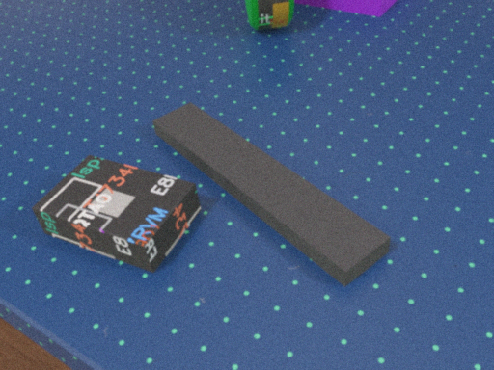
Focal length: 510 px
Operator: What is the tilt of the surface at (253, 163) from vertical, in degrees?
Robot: 90
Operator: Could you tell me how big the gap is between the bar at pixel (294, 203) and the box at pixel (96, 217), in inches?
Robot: 0.8
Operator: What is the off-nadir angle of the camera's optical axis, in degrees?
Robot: 48
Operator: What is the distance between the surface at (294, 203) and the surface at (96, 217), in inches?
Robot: 4.0
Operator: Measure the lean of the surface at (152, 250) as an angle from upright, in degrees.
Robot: 0
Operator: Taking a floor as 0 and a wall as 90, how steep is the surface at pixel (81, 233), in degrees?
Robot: 90
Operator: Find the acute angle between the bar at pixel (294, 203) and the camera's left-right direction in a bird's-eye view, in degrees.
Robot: 51
